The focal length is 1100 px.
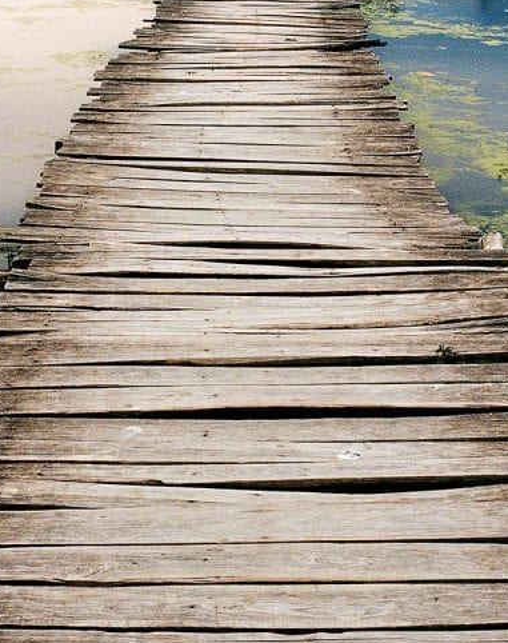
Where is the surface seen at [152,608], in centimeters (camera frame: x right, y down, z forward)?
(-32, 90, 366)

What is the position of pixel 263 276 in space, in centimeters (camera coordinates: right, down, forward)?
(5, -25, 610)

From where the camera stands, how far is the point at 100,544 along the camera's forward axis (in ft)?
13.0

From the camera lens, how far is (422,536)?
159 inches

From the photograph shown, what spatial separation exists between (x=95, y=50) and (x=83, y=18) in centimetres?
296

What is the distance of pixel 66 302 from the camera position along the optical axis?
5746 mm

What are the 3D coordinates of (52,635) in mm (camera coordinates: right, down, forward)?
(-624, 958, 3573)

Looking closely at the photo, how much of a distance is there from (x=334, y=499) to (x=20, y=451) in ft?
4.13

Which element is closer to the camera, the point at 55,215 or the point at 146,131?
the point at 55,215

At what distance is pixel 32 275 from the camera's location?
6.07 meters

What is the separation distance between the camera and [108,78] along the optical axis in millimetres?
10253

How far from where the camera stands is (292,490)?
4.33 metres

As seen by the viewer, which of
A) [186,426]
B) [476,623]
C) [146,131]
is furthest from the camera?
[146,131]

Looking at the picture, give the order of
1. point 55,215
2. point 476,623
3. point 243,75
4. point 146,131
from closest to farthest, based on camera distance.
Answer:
point 476,623 → point 55,215 → point 146,131 → point 243,75

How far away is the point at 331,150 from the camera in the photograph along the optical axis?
8.18 metres

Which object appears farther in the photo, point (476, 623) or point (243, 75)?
point (243, 75)

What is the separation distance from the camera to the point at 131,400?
4819 mm

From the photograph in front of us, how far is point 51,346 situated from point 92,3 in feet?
56.9

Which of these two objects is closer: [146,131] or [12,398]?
[12,398]

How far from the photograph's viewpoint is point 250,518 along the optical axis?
4105 mm

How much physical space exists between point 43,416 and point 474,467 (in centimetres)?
179

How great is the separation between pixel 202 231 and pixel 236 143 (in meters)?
1.86

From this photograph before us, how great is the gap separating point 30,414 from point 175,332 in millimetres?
941
